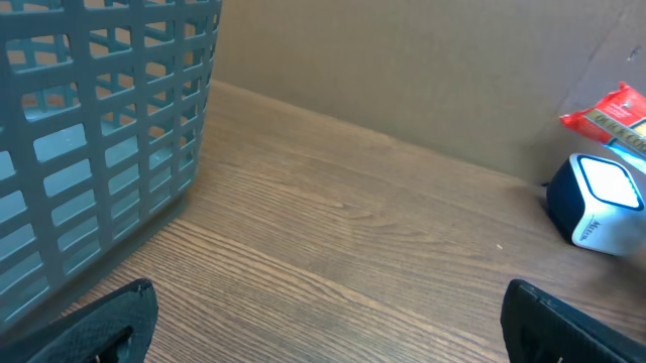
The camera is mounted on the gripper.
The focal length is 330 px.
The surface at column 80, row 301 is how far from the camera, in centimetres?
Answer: 24.4 centimetres.
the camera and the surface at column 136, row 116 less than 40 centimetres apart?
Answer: Yes.
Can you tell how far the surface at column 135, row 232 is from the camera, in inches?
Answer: 11.0 inches.
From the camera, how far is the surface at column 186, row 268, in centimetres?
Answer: 28.7 centimetres.
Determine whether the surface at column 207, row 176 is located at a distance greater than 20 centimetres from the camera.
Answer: Yes.
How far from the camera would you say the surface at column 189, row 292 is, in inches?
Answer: 10.6 inches.
